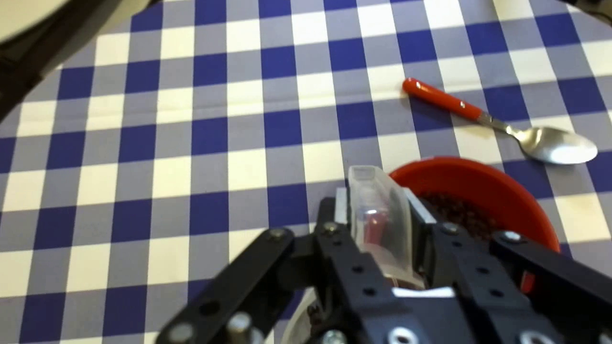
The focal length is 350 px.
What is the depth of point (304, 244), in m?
0.125
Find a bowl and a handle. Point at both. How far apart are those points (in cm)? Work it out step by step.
Bowl: pixel (453, 176), depth ~ 32.0 cm
Handle: pixel (415, 87), depth ~ 37.8 cm
Offset across the image ~ 9.6 cm
Depth offset = 37.8 - 32.0 = 5.8 cm
Distance = sqrt(offset across the image**2 + depth offset**2) = sqrt(9.6**2 + 5.8**2) = 11.2 cm
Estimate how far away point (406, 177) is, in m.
0.315
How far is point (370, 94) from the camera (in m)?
0.391
